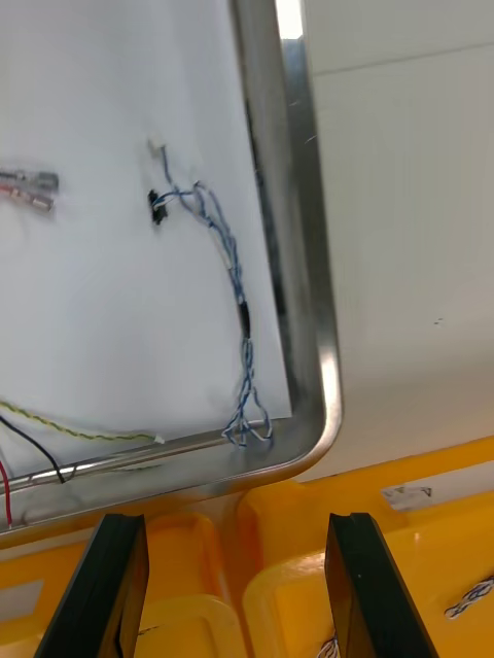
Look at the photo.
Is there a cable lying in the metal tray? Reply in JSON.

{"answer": "yes"}

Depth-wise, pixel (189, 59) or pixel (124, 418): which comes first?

pixel (189, 59)

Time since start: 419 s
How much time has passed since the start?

419 seconds

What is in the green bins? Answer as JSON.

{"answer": "The bins are yellow, not green; some twisted wires are visible in them."}

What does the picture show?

A metal tray lined with white holds several wires and cables, with yellow bins below it and two dark gripper fingers at the bottom edge.

